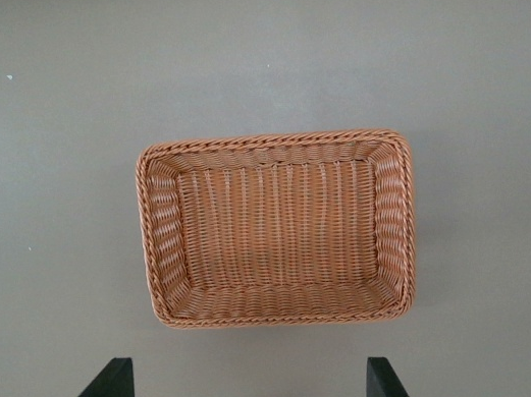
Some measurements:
**Question:** Tell me the up/down offset of the brown basket at <151, 233> relative to the end effector's line of sight in the wrist image. Report lengths in m. Digits only. Use signs: + is up.
**Answer:** +0.012

**Question:** Would the gripper have to move left or right to meet the brown basket at <151, 233>?
**Answer:** left

**Question:** How much further along its pointing direction must the tool tip go to reach the level of the brown basket at <151, 233>? Report lengths in m. Digits only.
**Answer:** 0.338

